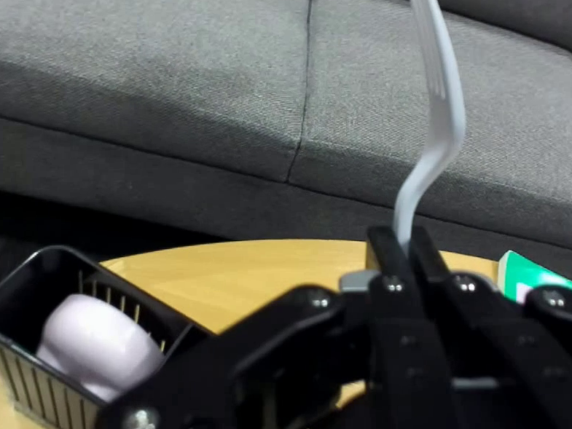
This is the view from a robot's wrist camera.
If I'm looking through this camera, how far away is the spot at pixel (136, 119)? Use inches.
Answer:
about 33 inches
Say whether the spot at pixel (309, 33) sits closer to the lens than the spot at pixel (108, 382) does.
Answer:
nope
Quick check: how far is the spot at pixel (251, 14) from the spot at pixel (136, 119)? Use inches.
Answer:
about 13 inches
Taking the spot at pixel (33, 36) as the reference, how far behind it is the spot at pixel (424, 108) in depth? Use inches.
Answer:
about 6 inches
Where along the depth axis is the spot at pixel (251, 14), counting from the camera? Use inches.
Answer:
about 39 inches
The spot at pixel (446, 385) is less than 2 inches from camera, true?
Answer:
nope
